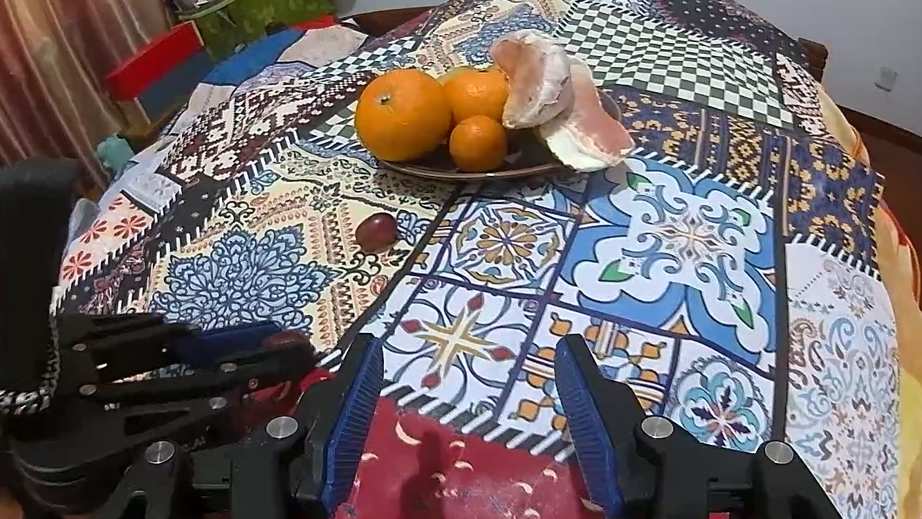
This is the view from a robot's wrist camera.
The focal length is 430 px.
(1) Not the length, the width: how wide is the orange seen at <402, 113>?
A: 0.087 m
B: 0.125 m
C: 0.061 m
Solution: C
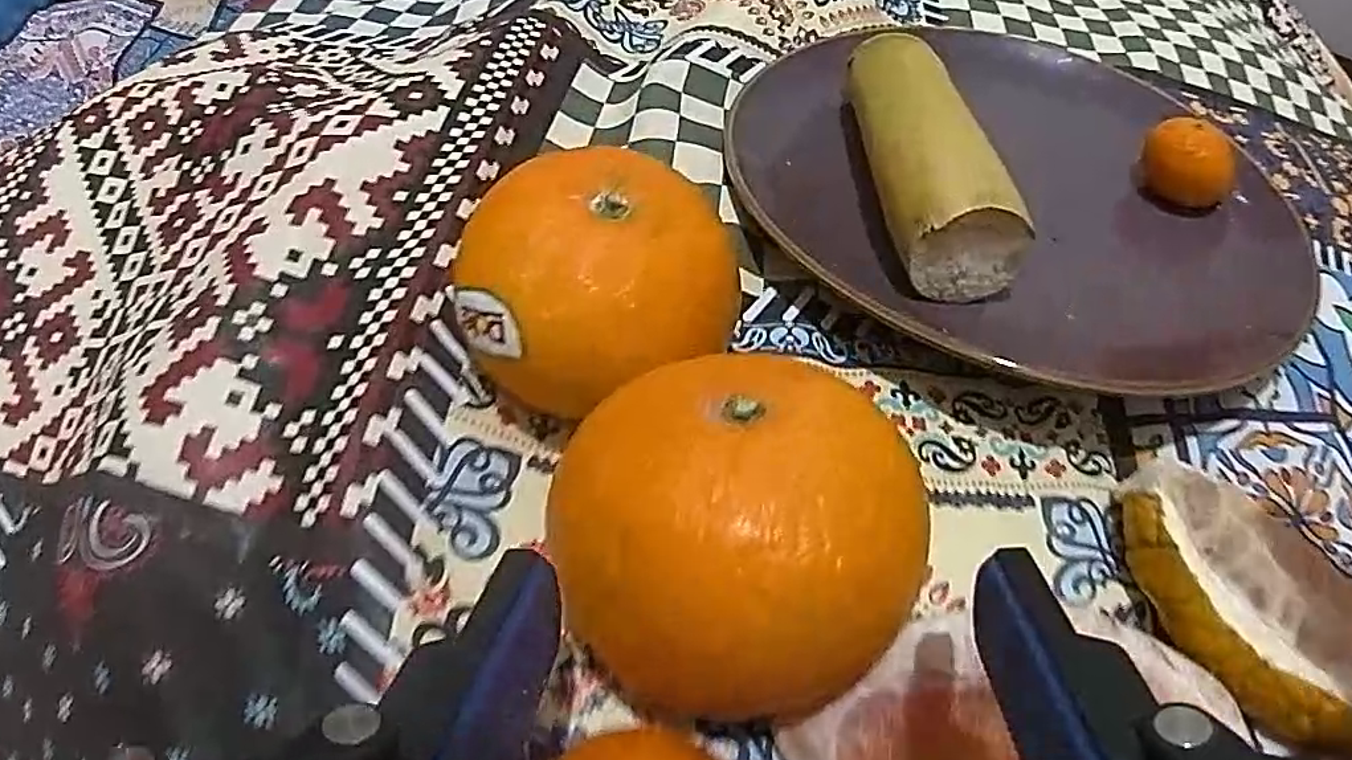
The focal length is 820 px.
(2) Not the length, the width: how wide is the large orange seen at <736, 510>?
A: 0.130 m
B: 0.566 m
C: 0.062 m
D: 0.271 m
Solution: C
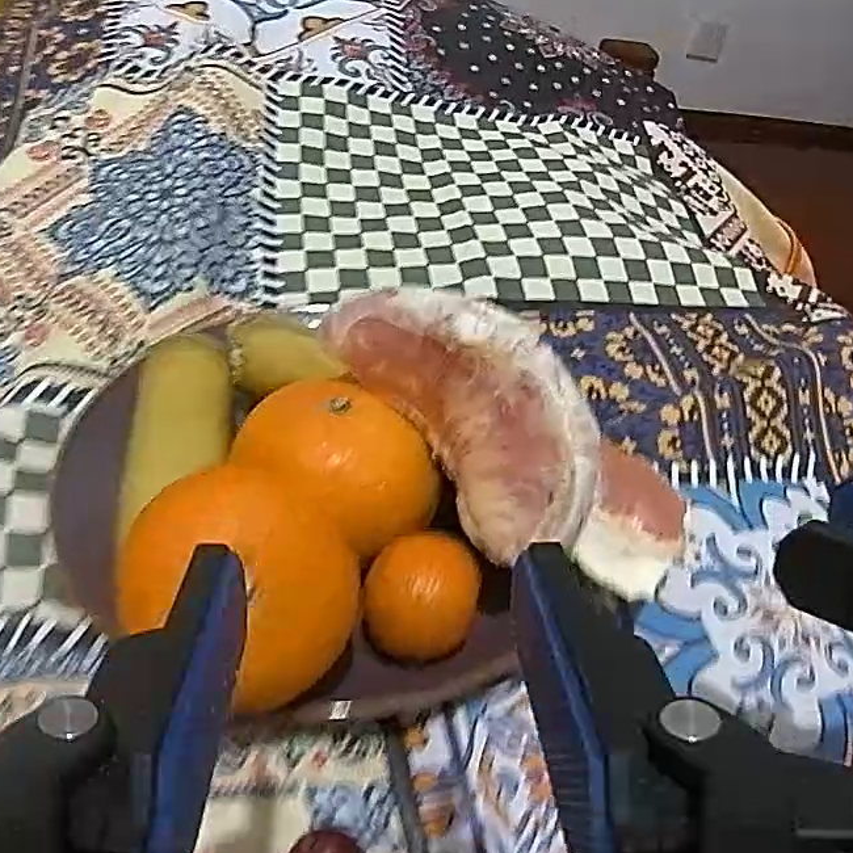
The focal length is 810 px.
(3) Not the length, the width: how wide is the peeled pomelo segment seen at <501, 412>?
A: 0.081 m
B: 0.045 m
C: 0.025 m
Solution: B
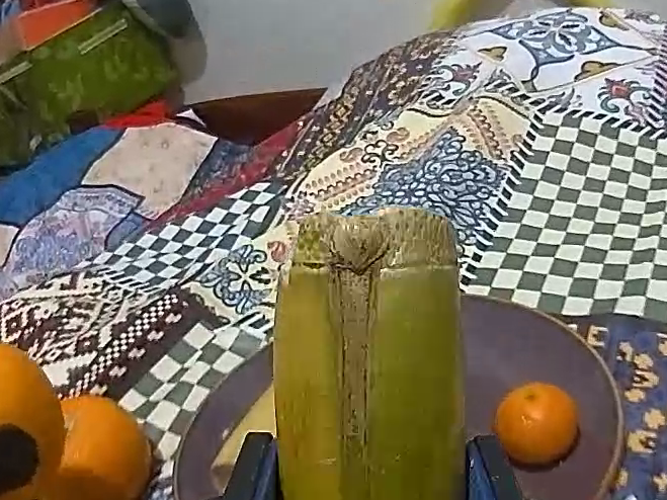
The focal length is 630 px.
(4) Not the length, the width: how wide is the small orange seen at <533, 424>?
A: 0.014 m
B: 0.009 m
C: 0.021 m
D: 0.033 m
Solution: D
